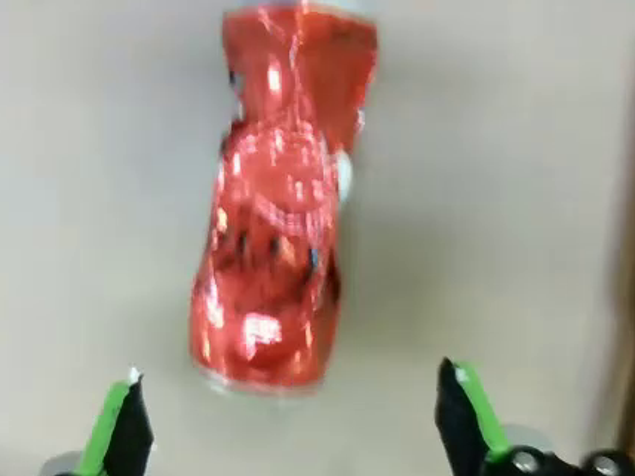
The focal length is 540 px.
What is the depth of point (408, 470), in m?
0.227
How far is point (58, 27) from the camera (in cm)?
20.4
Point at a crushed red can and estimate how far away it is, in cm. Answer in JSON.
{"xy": [301, 52], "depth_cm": 15.3}
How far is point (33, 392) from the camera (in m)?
0.238
